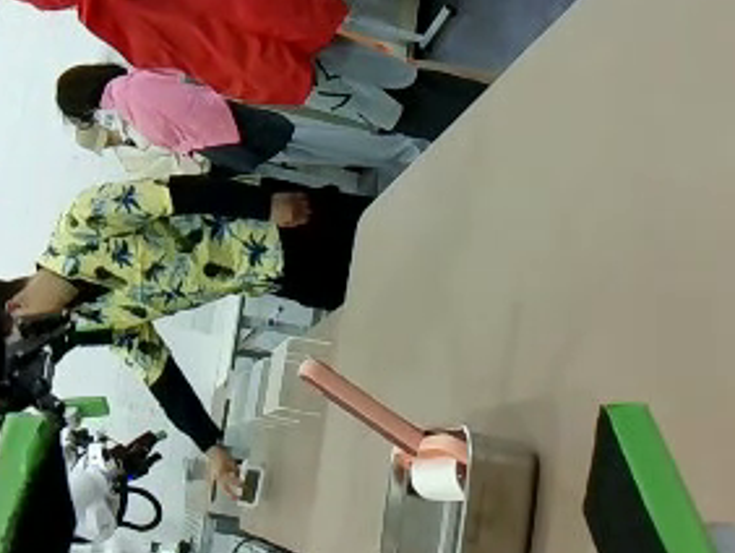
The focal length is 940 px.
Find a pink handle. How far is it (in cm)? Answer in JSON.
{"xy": [389, 426], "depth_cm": 67.8}
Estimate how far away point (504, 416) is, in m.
0.710
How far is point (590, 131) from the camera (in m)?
0.682
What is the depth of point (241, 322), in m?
4.289
